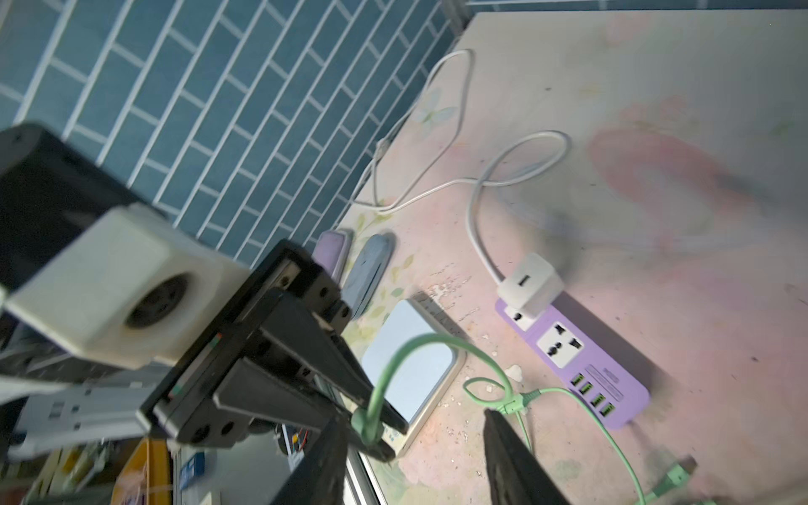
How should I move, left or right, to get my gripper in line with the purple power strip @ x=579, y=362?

right

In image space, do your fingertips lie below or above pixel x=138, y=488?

above

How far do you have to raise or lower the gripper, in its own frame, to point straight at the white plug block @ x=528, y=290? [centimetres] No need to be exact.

down: 6 centimetres

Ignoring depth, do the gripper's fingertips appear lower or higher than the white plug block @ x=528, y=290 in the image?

lower

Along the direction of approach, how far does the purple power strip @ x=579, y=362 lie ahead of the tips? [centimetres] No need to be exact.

15 centimetres

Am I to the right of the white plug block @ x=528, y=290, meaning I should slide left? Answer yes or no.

no

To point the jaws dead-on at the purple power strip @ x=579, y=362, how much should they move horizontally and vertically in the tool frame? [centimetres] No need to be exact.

right: 17 centimetres / down: 12 centimetres

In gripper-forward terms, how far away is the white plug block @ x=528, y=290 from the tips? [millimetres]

177 millimetres

